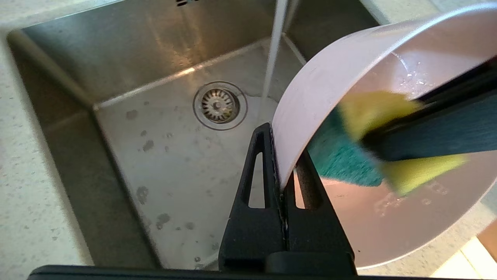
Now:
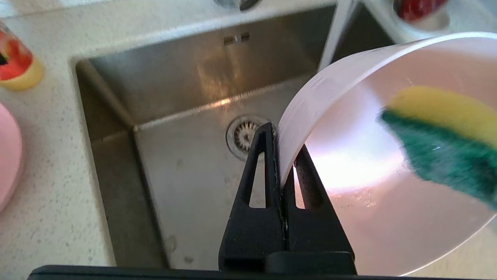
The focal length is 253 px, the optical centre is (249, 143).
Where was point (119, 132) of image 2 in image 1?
[76, 112]
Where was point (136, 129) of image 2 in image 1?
[95, 108]
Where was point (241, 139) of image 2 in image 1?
[210, 109]
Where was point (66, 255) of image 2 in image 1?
[27, 238]
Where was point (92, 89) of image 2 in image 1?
[33, 64]
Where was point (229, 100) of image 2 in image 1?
[193, 69]
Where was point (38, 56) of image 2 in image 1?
out of view
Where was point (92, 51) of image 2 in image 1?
[24, 20]
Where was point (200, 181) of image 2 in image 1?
[171, 155]
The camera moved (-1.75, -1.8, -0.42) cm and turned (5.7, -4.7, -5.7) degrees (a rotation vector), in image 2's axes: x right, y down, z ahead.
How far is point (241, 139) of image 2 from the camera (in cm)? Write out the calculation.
Match in image 1: (210, 109)
Lens distortion: small
Corrected for the turn = (210, 109) rotated by (-5.7, 4.7, 5.7) degrees = (234, 132)
Disparity in x = 234 - 241 = -7 px, too small to triangulate
Depth by eye ~ 56.6 cm
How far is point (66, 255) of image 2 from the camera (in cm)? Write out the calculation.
Match in image 1: (27, 238)
Lens distortion: small
Corrected for the turn = (27, 238) rotated by (-5.7, 4.7, 5.7) degrees = (45, 239)
Disparity in x = 45 - 66 = -21 px
Pixels from centre = 45 - 249 = -204 px
Depth = (focal length * move right - pixels from centre * move ahead) / disparity = (253 * (-1.75) - (-204) * (-0.42)) / (-21) = (-442.75 - 85.68) / (-21) = -528.43 / (-21) = 25.2 cm
